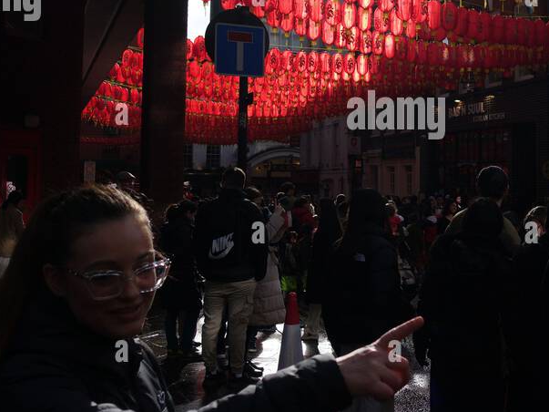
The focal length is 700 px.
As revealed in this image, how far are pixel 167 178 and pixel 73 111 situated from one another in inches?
151

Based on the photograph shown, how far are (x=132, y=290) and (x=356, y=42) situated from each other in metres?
14.7

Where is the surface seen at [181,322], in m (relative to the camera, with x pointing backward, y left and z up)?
(-8.72, 1.06, -1.36)

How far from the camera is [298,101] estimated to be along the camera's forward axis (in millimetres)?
25814

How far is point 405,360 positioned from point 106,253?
29.4 inches

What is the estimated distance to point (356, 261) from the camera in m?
4.44

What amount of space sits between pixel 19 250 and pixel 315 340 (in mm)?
7258

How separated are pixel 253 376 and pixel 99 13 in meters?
10.7

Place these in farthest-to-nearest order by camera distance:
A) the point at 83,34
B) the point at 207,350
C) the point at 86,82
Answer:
the point at 86,82 > the point at 83,34 > the point at 207,350

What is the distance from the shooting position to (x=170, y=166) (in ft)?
35.6

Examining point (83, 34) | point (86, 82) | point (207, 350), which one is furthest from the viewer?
point (86, 82)

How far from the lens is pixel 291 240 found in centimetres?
1260

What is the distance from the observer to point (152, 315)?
1162cm

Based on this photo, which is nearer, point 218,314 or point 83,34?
point 218,314

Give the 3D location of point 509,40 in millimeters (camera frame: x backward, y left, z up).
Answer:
(-14288, -5016, 3545)

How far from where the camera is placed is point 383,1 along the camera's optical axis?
1211 centimetres

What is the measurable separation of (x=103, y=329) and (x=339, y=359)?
23.0 inches

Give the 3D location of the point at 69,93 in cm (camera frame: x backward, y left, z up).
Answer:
(-1357, 368, 209)

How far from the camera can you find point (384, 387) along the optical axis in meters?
1.36

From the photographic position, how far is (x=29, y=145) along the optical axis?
13.1m

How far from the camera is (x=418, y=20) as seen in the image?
12935 mm
